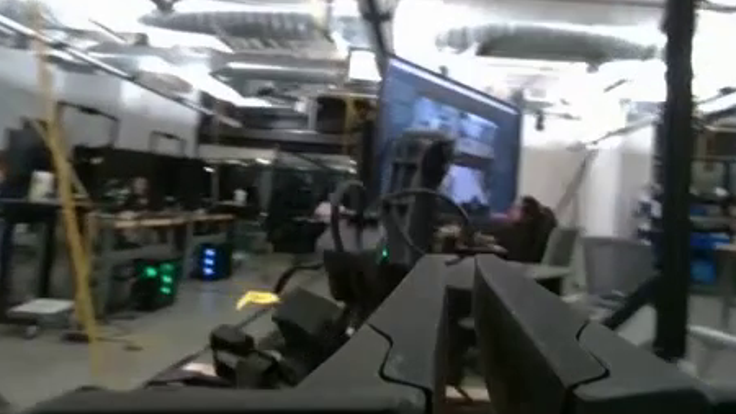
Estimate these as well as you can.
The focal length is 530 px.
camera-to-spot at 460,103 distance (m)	1.5
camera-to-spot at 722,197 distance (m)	4.9
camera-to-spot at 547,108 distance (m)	4.9
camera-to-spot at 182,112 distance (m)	5.7
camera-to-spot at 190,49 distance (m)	5.2
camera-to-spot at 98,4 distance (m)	4.6
